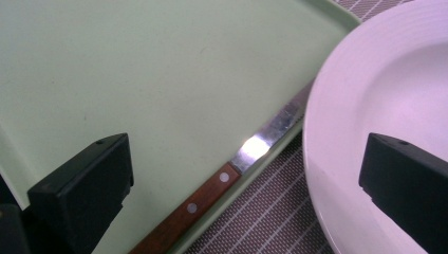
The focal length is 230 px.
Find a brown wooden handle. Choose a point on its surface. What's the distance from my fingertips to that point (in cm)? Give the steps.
Where the fingertips would meet: pixel (241, 144), depth ≈ 11.2 cm
Brown wooden handle: pixel (159, 240), depth ≈ 14.2 cm
Forward = object depth - fingertip depth = 14.2 - 11.2 = 3.0 cm
Right of the fingertips ≈ -4.9 cm
Down from the fingertips ≈ 6.2 cm
Total distance = sqrt(forward^2 + right^2 + down^2) = sqrt(3.0^2 + (-4.9)^2 + 6.2^2) = 8.5 cm
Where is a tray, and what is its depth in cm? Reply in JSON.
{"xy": [174, 72], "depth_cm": 18.4}
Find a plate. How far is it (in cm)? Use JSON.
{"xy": [379, 91], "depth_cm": 14.9}
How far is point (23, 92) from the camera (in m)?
0.187
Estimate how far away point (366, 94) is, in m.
0.142
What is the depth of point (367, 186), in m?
0.089
